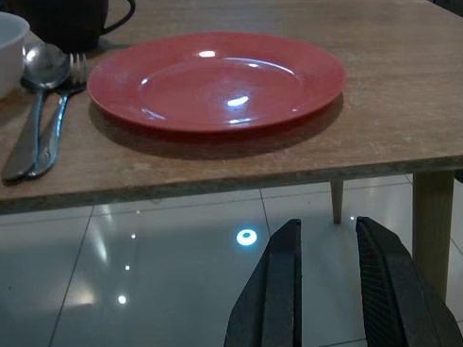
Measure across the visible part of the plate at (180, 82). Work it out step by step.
True size ≈ 20.8 cm
Endpoints: (88, 82), (343, 82)
Size in the image = 343 − 88 = 255 px
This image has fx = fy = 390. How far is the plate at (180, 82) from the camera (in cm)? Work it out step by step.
Depth = focal length × true size ÷ size in the image = 390 × 20.8 ÷ 255 = 31.8 cm
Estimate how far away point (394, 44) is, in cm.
46.8
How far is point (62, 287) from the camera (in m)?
1.035
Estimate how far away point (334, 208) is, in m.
1.220
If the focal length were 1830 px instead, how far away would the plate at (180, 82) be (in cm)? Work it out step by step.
Depth = focal length × true size ÷ size in the image = 1830 × 20.8 ÷ 255 = 149.3 cm
